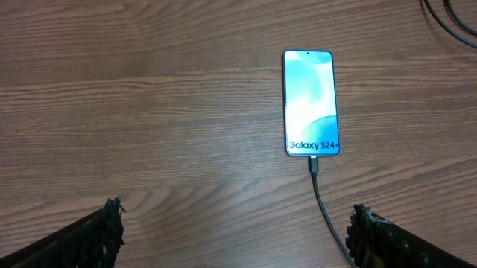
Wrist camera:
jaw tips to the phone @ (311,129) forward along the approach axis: 237 mm
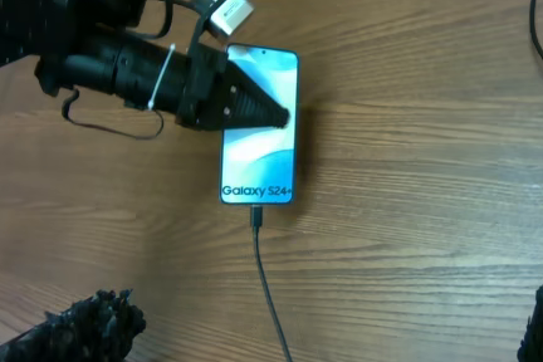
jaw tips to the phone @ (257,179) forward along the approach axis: 300 mm
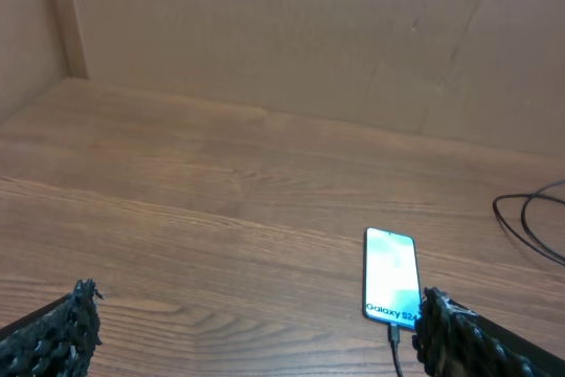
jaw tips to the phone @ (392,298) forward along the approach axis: 269 mm
